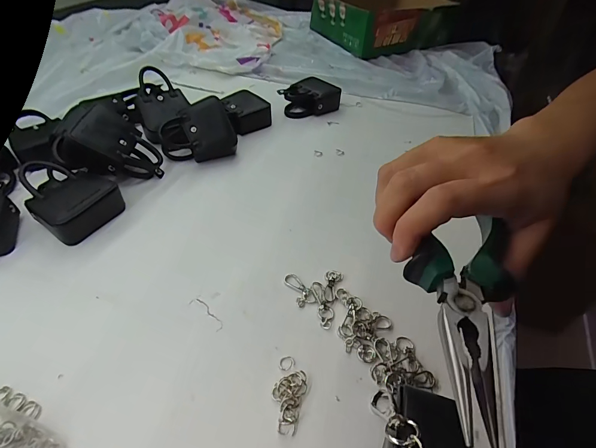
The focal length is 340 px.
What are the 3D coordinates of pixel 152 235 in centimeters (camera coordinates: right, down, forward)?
(-16.6, 1.3, 38.7)

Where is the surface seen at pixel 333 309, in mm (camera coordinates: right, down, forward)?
(33, 79, 311)

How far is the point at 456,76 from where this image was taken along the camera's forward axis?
68.6cm

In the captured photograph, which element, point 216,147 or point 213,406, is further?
point 216,147

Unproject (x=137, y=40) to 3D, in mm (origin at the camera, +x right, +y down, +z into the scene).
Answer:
(-343, -391, 721)

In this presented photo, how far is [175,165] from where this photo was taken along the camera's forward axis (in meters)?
0.467

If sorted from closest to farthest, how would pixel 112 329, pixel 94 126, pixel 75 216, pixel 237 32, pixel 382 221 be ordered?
pixel 382 221, pixel 112 329, pixel 75 216, pixel 94 126, pixel 237 32

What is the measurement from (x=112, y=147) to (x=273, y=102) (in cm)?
25.7

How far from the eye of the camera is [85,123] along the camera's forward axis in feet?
1.267

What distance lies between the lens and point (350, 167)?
1.654ft

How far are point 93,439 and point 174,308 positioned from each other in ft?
0.348

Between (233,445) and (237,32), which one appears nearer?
(233,445)

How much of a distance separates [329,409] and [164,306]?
0.167 meters

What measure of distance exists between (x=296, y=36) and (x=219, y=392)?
852 mm

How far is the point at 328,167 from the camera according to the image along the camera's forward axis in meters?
0.503

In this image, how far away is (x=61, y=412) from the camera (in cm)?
24.3

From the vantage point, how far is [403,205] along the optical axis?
0.189 metres

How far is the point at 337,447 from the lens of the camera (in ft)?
0.767

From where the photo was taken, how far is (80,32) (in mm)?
777

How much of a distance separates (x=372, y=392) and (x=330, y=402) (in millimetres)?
34

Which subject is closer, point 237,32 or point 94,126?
point 94,126

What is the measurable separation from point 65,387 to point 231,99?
43.5 centimetres

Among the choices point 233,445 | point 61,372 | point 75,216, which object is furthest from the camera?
point 75,216
